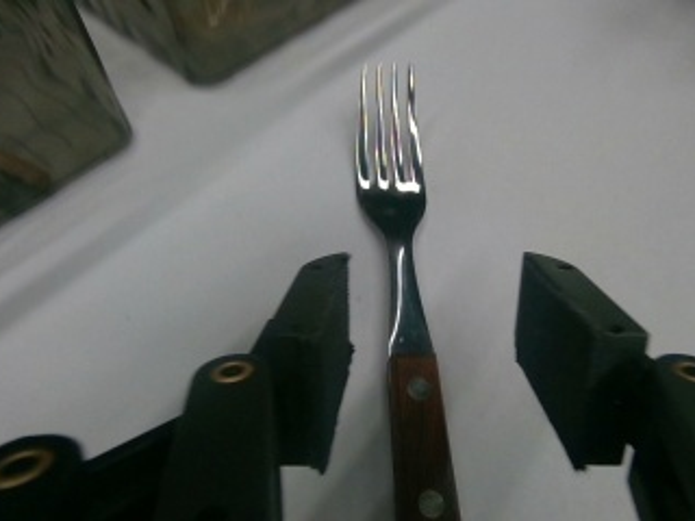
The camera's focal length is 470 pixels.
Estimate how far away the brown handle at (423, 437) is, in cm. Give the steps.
Real size ≈ 1.3 cm
Edge pixels: (391, 439), (445, 436)
Size in the image = √((445 - 391)² + (439 - 436)²) = 54 px
Depth = focal length · real size / size in the image = 470 · 1.3 / 54 = 11.3 cm
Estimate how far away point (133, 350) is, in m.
0.129
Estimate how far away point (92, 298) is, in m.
0.135
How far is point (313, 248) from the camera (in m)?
0.152
